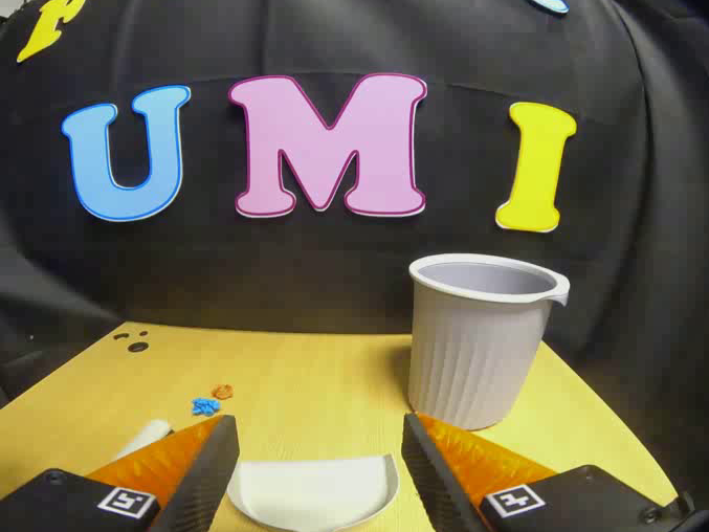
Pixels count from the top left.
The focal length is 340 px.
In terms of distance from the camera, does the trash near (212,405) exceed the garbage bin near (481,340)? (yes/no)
Yes

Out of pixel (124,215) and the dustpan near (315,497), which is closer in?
dustpan near (315,497)

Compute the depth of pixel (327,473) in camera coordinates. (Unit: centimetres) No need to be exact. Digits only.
35

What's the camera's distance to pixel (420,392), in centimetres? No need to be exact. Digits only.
46

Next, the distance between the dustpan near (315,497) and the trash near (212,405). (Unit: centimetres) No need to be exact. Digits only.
25

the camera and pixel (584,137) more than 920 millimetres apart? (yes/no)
No

